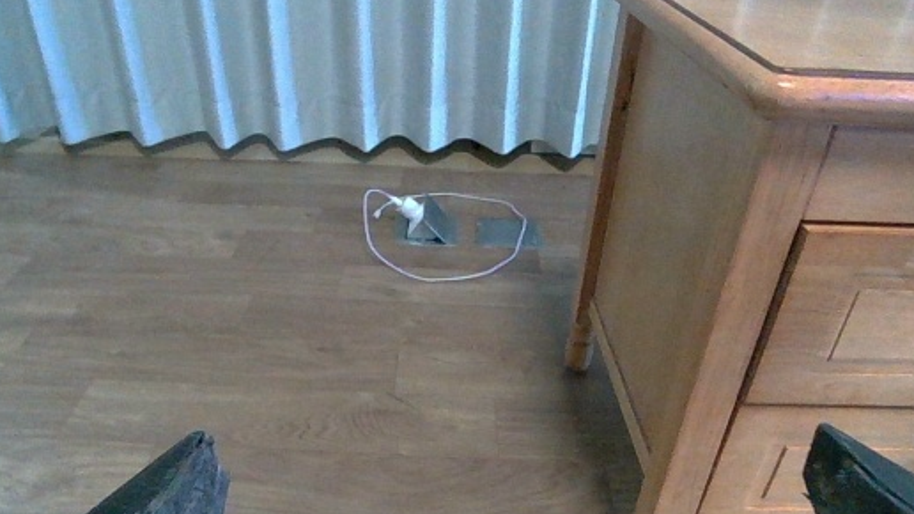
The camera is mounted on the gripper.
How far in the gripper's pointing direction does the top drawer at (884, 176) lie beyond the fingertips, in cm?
about 33.5 cm
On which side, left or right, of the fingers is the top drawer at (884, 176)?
right
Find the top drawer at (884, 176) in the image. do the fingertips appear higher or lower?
lower
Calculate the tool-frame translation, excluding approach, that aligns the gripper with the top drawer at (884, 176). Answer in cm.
26.4 cm to the right, 6.9 cm down
